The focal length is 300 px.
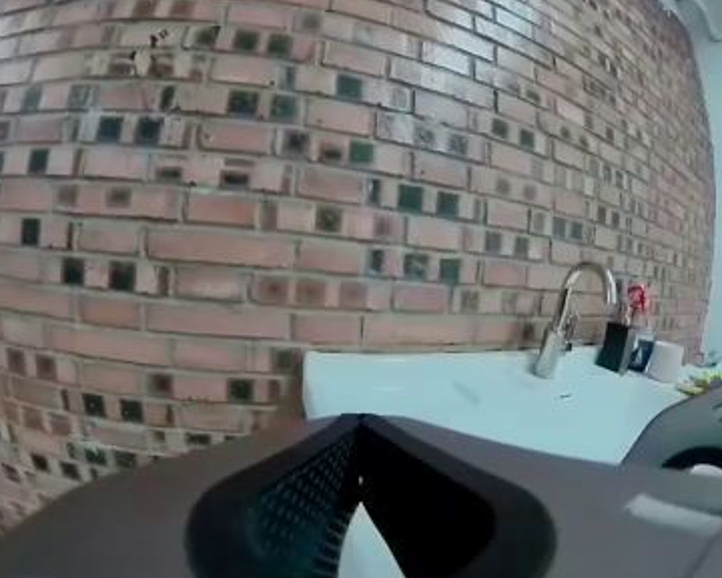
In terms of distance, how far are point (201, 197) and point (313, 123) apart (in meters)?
0.223

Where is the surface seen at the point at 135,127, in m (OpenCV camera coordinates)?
(-0.370, -0.259, 0.384)

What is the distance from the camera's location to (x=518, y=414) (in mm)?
479

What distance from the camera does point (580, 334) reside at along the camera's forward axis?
2.320 feet

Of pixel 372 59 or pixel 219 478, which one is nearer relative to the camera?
pixel 219 478

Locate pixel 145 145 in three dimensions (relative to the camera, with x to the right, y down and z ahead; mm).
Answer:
(-350, -228, 394)

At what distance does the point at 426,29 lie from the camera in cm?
48.1

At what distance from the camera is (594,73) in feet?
2.023

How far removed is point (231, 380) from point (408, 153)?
20.05 inches

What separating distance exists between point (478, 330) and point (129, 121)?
0.757m

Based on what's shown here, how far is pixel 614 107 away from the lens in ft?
2.135

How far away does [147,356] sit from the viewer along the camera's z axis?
1.468 feet

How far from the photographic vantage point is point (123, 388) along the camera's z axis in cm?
44.3

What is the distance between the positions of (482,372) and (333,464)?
1.858ft

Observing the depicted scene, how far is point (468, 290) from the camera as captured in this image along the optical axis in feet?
1.923

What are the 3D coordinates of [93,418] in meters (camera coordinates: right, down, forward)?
(-0.494, 0.251, 0.432)

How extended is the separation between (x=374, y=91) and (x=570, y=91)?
555 millimetres

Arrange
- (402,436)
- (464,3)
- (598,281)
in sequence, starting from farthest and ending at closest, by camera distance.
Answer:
(598,281) → (464,3) → (402,436)

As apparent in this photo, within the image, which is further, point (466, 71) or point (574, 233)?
point (574, 233)

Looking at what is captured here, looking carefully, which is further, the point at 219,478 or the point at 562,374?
the point at 562,374

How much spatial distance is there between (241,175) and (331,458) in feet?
1.525

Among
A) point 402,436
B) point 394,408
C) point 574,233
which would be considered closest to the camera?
point 402,436

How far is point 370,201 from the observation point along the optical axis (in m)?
0.506
